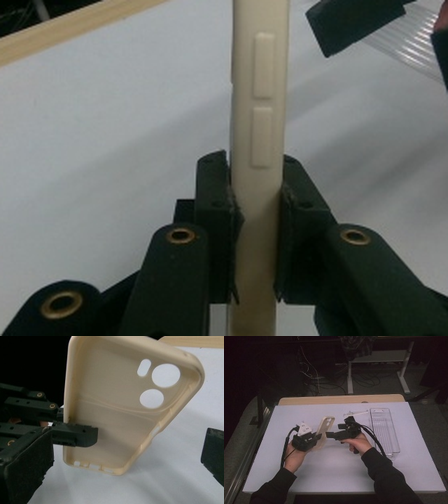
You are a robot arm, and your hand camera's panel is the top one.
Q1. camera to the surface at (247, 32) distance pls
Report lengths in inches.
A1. 3.1 inches.

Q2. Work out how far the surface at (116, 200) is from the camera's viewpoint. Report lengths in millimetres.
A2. 224 millimetres.

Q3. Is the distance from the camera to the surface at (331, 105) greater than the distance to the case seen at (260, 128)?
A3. Yes.

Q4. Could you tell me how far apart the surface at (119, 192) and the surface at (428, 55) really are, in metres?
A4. 0.278 metres.

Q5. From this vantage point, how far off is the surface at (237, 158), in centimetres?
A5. 8.5 centimetres.

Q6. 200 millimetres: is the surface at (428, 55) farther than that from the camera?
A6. Yes.

